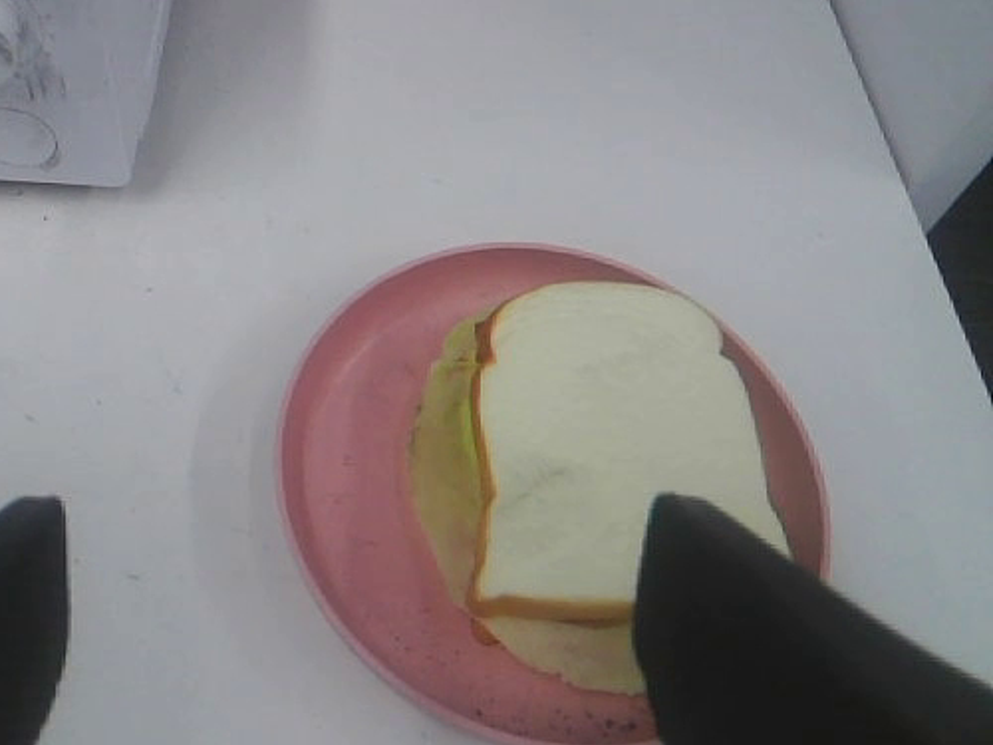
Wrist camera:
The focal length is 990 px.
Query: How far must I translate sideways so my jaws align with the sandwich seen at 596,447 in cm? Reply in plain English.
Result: I'd say 9.2 centimeters to the right.
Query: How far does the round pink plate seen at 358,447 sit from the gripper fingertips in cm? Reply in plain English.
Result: It's 29.0 centimeters.
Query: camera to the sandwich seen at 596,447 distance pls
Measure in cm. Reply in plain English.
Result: I'd say 36.5 centimeters.
